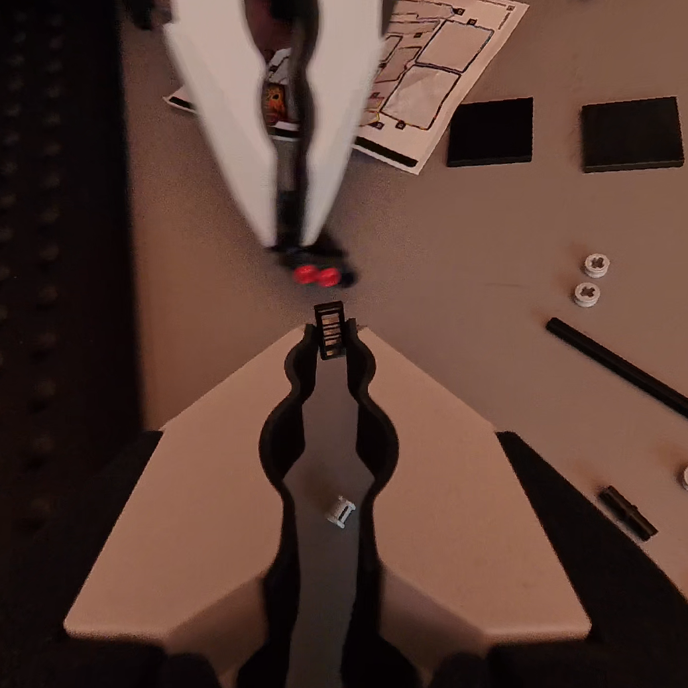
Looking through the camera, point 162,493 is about 0.08 meters away.
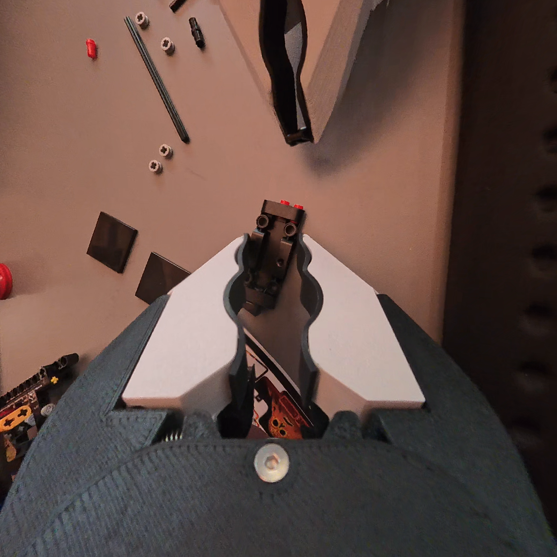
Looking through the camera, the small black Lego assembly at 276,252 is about 0.15 meters away.
